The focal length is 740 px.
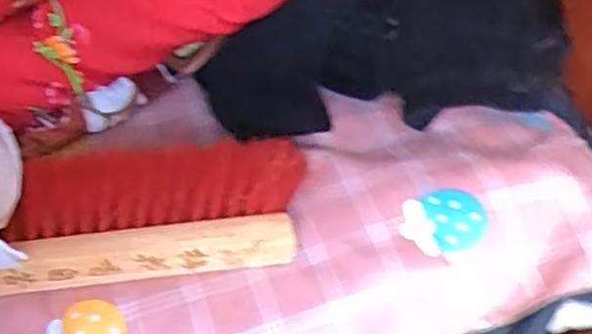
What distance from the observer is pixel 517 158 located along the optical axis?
0.503 meters

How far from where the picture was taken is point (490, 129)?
0.522 metres

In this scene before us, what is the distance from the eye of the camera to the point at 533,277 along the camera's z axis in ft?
1.510

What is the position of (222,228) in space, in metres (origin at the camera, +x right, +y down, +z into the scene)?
(-0.043, 0.037, 0.431)

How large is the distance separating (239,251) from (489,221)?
6.19 inches

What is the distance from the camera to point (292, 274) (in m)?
0.449

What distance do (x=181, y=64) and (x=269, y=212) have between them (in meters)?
0.144

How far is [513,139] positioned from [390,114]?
8.6 cm

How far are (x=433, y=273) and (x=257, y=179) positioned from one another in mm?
122

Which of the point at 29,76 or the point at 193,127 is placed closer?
the point at 29,76

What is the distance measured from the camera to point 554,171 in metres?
0.490

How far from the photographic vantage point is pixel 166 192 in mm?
465

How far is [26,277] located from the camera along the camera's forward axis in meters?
0.424

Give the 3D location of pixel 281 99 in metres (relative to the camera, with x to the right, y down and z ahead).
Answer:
(-0.011, -0.048, 0.545)

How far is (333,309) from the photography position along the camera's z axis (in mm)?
435

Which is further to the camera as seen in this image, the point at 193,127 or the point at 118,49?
the point at 193,127

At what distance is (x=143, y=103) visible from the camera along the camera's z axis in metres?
0.529

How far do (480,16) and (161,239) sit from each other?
25.5cm

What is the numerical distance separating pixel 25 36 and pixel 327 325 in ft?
0.836

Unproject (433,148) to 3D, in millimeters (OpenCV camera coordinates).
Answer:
(91, -12, 514)
